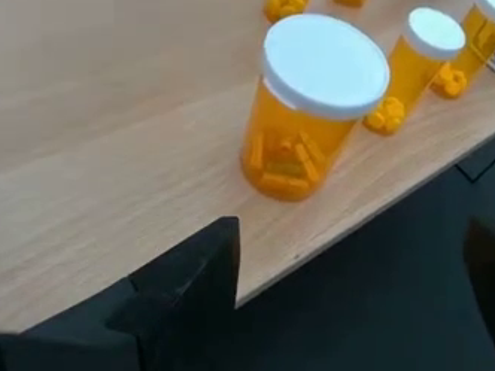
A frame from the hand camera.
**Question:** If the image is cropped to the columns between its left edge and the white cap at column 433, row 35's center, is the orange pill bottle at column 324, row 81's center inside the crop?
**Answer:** Yes

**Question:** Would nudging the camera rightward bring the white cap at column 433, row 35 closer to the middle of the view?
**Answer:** Yes

